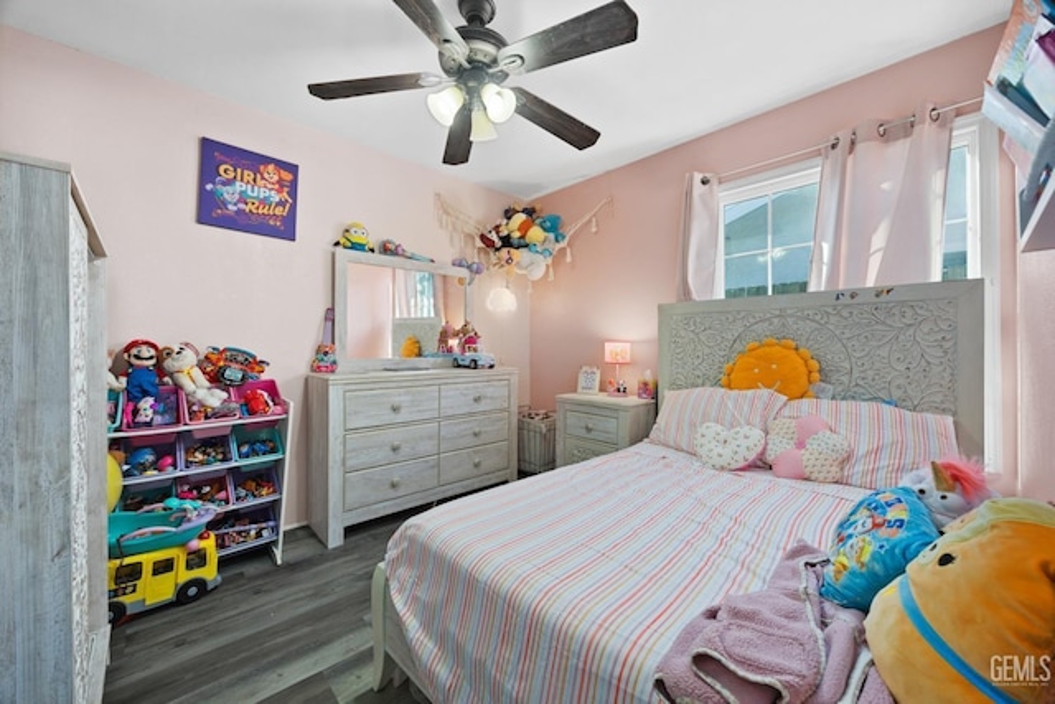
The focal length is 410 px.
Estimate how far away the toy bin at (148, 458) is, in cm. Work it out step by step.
Opposite edges: (119, 446), (177, 446)
True size ≈ 27.7 cm
Apparent size = 177 − 119 = 58 px
Depth = focal length × true size / apparent size = 410 × 27.7 / 58 = 195.8 cm
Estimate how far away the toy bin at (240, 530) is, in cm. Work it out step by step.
Opposite edges: (215, 535), (278, 522)
True size ≈ 35.3 cm
Apparent size = √((278 − 215)² + (535 − 522)²) = 64 px
Depth = focal length × true size / apparent size = 410 × 35.3 / 64 = 226.1 cm
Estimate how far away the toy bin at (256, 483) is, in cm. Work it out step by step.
Opposite edges: (231, 482), (280, 473)
True size ≈ 28.1 cm
Apparent size = √((280 − 231)² + (482 − 473)²) = 50 px
Depth = focal length × true size / apparent size = 410 × 28.1 / 50 = 230.4 cm
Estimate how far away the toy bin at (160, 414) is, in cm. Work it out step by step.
Opposite edges: (120, 413), (180, 406)
True size ≈ 28.9 cm
Apparent size = √((180 − 120)² + (413 − 406)²) = 60 px
Depth = focal length × true size / apparent size = 410 × 28.9 / 60 = 197.5 cm
